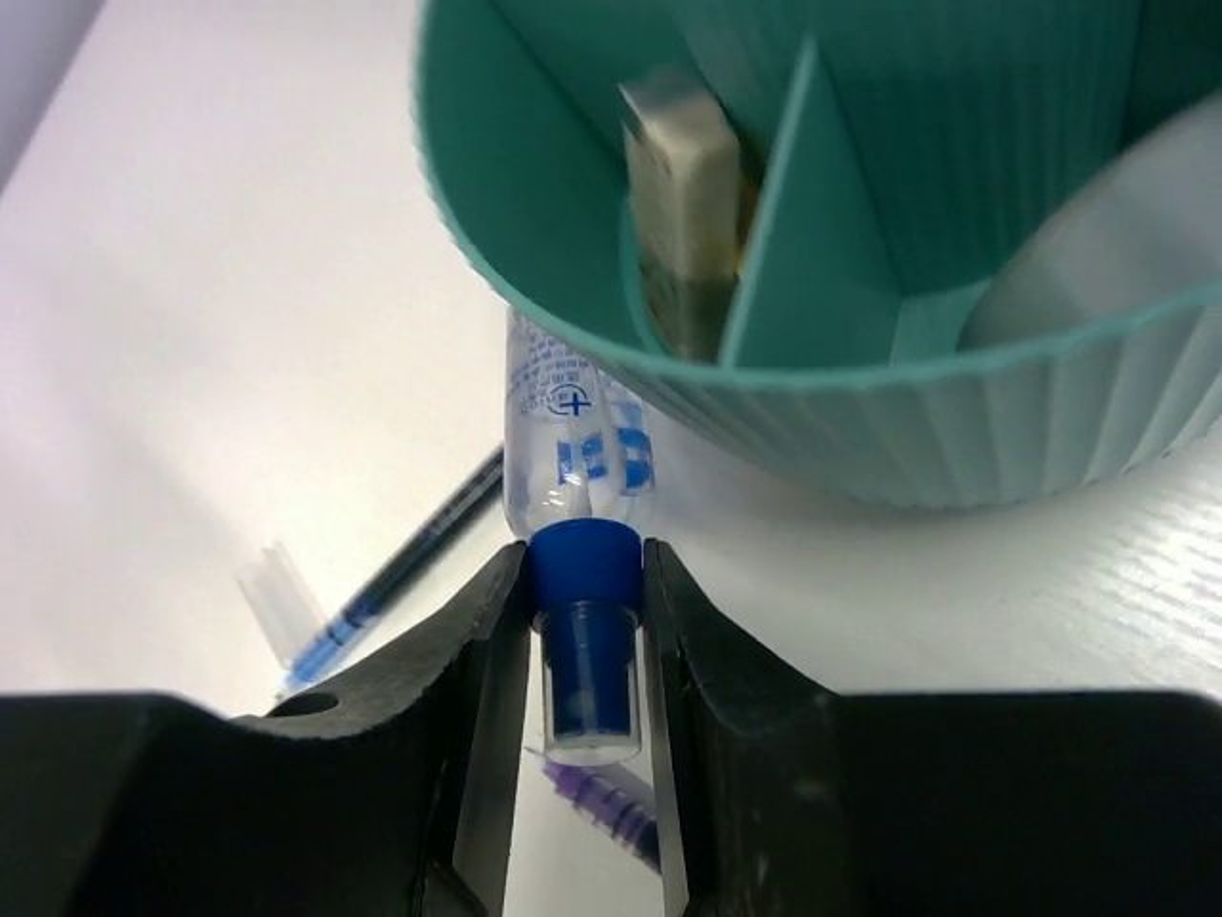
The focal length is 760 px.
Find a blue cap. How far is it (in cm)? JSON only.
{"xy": [583, 558], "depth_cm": 13.4}
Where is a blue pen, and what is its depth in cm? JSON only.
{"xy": [346, 629], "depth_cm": 22.4}
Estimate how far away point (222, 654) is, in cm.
25.6
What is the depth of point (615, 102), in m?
0.152
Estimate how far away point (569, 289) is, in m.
0.142
